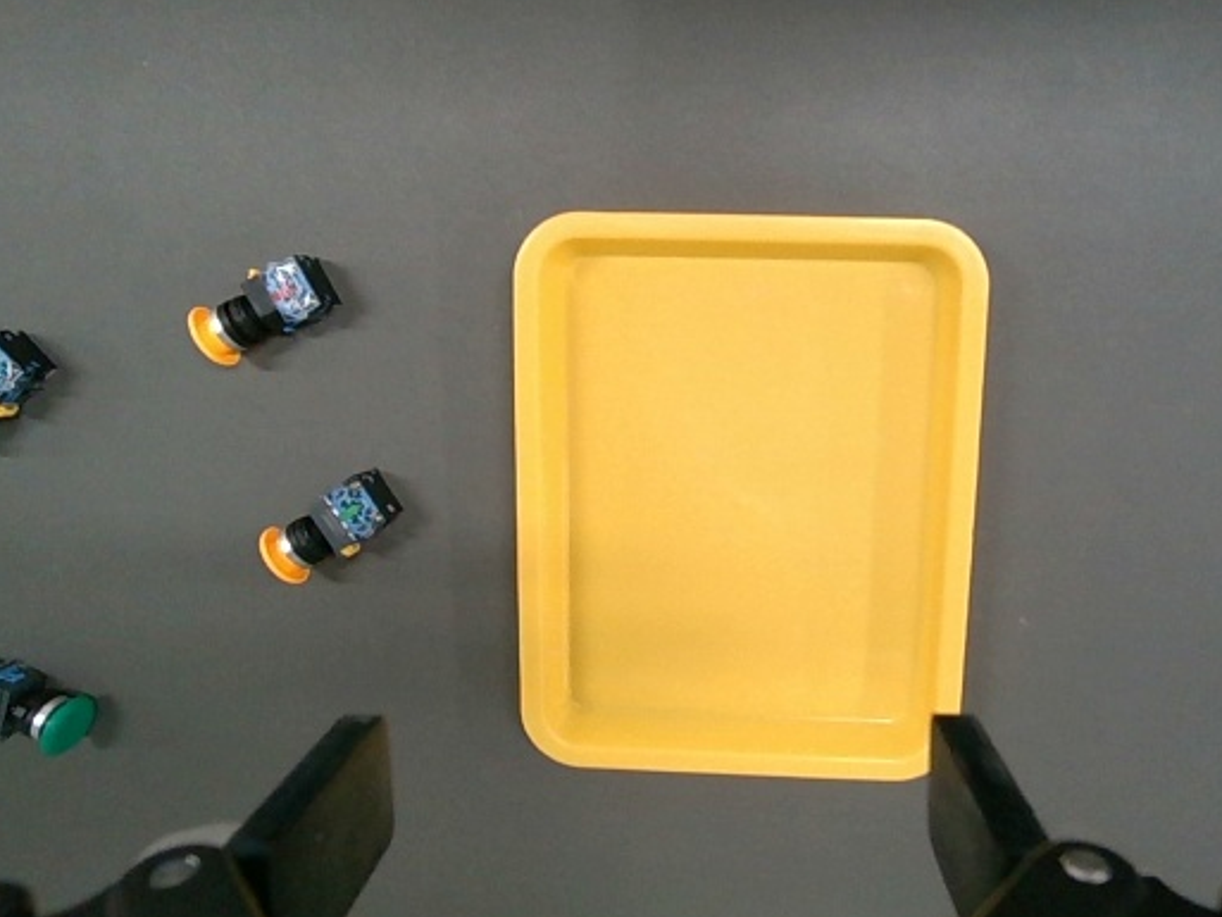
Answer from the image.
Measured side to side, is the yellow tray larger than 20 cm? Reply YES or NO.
YES
